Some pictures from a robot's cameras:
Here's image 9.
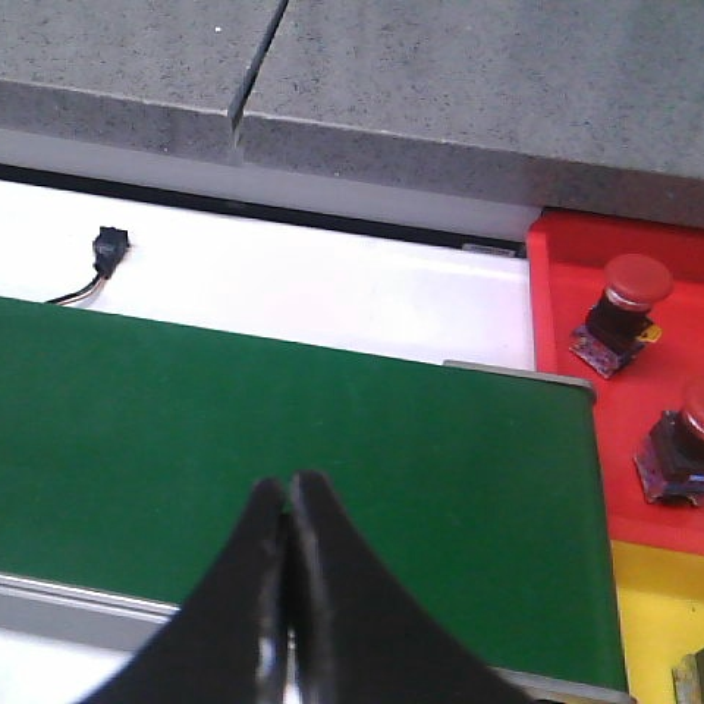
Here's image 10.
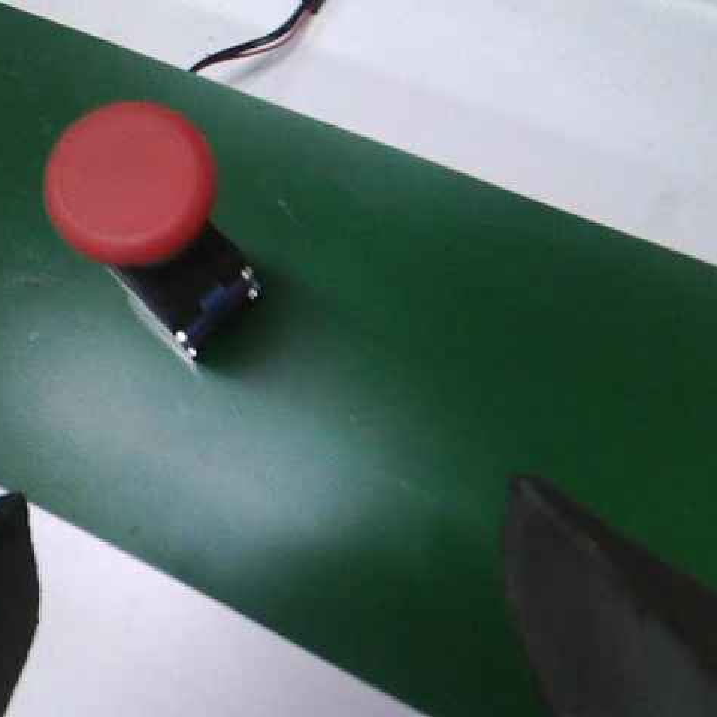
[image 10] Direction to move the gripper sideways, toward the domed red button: left.
